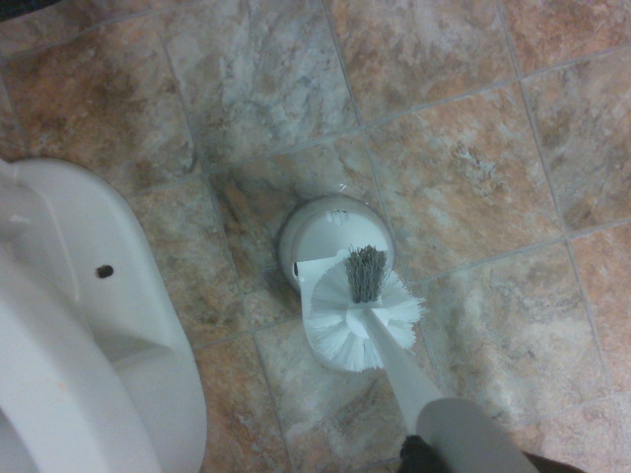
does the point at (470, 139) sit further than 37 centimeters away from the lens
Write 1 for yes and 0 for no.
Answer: 1
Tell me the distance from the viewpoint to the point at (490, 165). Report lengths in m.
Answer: It's about 0.730 meters away.
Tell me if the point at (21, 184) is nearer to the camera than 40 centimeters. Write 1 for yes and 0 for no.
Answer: 0
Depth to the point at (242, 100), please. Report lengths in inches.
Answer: 28.7 inches from the camera.
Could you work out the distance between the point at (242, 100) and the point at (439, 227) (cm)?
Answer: About 28.6 centimeters apart.
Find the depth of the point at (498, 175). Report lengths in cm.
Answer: The camera is 73.1 centimeters from the point at (498, 175).
